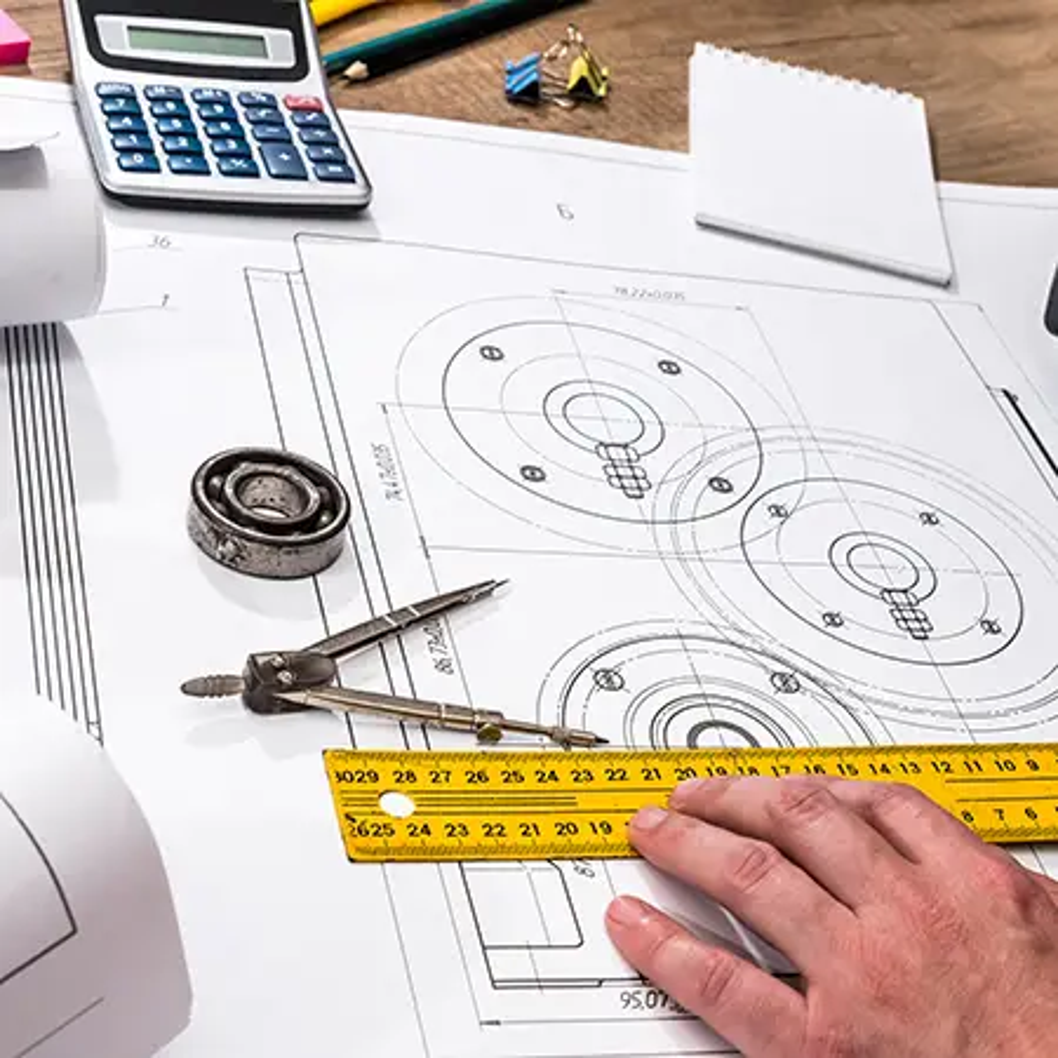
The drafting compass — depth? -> 762 mm
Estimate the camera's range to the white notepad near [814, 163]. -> 1049 mm
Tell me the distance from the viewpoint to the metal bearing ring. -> 808 mm
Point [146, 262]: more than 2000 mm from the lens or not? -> No
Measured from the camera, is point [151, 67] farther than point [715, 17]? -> No
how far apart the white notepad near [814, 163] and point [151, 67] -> 273 mm
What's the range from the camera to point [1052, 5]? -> 1223 mm
